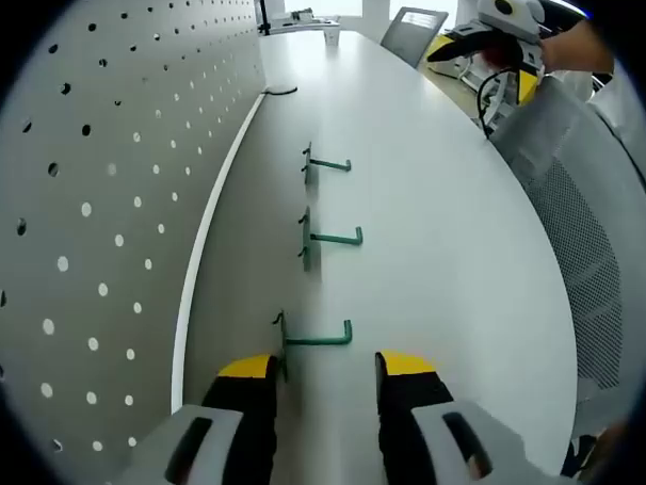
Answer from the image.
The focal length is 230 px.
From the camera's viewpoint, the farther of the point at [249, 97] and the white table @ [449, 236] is the point at [249, 97].
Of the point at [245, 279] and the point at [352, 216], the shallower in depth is the point at [245, 279].
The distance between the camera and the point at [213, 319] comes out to 5.2 in.
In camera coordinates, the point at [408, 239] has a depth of 6.4 in.
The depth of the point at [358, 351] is 4.8 in.
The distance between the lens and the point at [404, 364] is 3.4 in.
